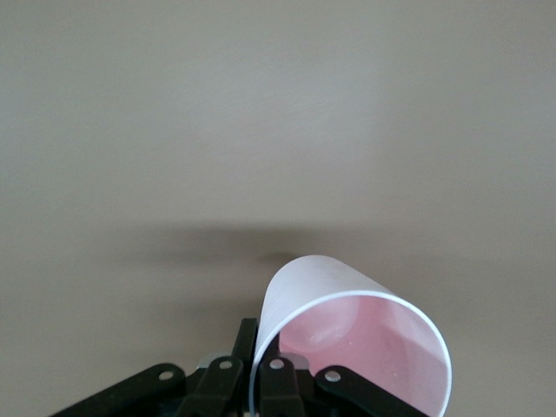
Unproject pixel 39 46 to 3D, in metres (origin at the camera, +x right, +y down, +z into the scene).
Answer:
(-0.175, -0.121, 0.243)

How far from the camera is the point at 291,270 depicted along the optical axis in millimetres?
193

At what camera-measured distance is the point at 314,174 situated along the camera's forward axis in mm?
262

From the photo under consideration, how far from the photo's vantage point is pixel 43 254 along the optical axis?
26.4cm

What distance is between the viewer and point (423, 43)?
9.88 inches

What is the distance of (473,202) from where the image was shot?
0.881 feet

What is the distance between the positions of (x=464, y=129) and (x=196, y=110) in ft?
0.68

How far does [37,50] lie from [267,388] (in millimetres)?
282

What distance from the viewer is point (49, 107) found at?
0.25 metres

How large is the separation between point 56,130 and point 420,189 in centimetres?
28.3

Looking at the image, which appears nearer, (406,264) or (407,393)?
(407,393)

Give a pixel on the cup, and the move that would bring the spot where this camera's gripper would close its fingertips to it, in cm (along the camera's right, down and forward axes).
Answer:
(314, 281), offset (2.5, -3.2, -1.4)

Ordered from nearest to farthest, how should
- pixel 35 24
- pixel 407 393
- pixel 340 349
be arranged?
pixel 407 393, pixel 340 349, pixel 35 24

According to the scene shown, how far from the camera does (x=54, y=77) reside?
0.808ft

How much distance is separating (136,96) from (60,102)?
5.7 cm

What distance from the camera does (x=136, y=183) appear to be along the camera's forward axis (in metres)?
0.26

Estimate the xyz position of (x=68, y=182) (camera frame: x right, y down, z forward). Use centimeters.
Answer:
(-16.3, -2.3, 25.7)
